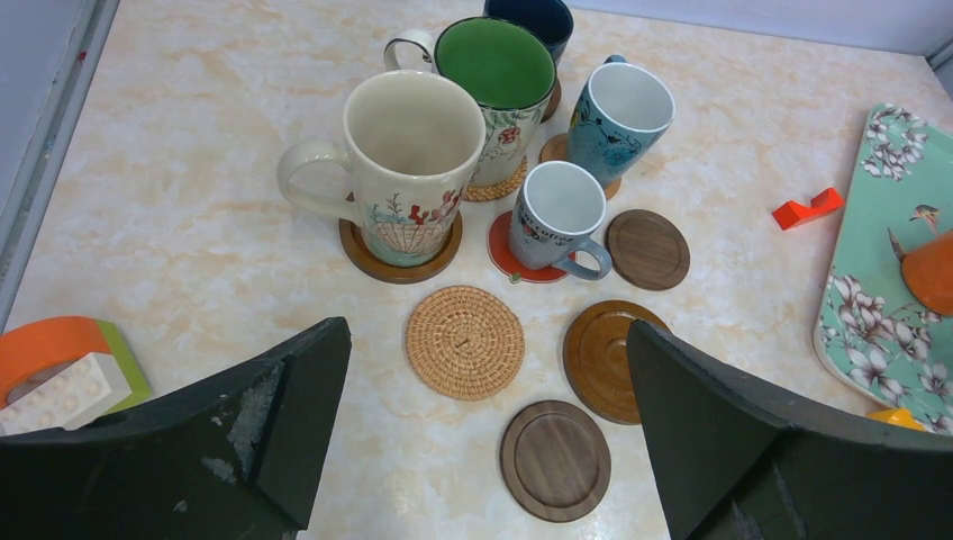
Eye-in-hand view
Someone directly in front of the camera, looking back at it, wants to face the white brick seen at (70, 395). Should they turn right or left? Right.
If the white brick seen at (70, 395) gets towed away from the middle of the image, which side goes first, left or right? Left.
